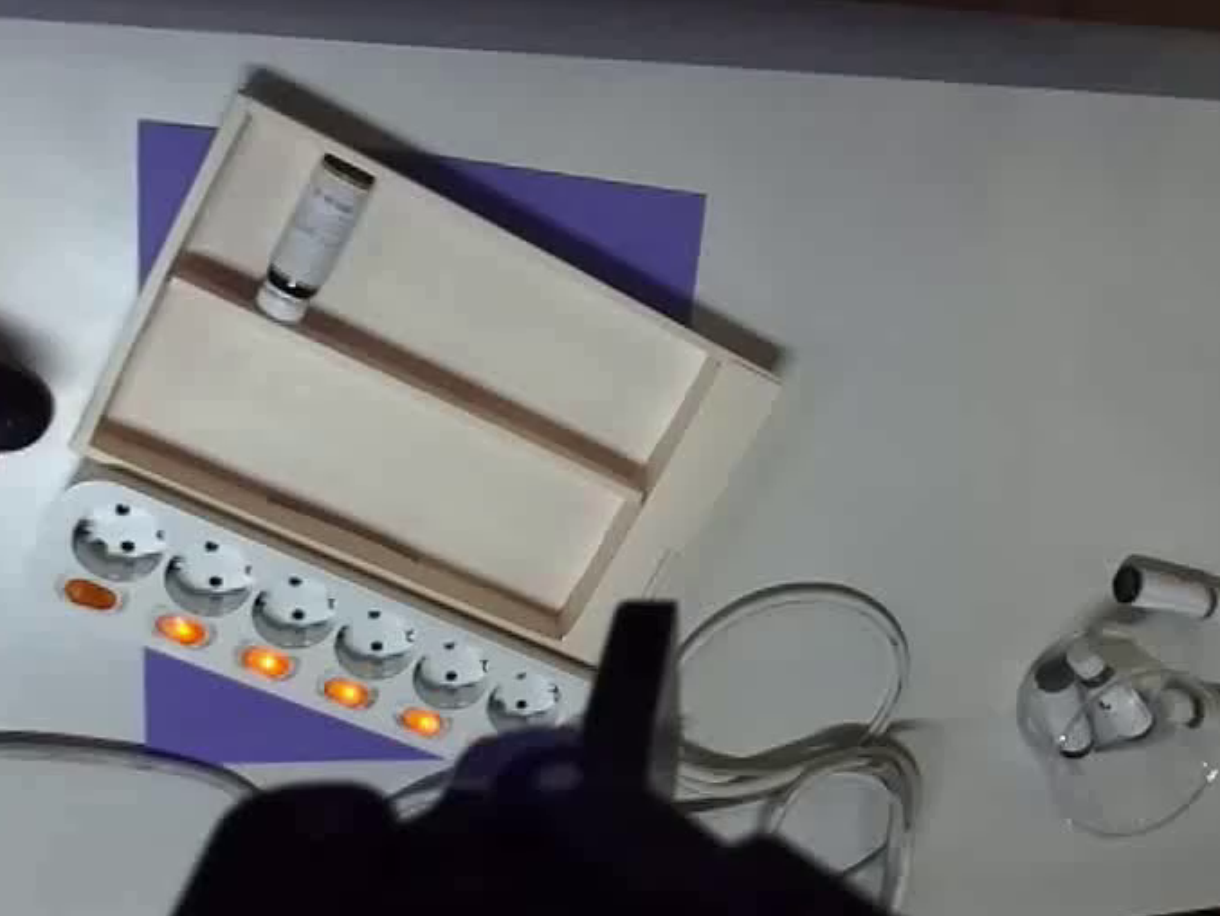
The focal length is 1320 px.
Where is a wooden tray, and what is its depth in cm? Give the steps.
Pixel: (485, 431)
Opposite edges: (153, 270), (692, 530)
Size in the image = √((692 − 153)² + (530 − 270)²) = 598 px
True size ≈ 28.6 cm
Depth = focal length × true size ÷ size in the image = 1320 × 28.6 ÷ 598 = 63.1 cm
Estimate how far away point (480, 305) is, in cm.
64.8
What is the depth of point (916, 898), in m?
0.88
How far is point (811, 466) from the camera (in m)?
0.73
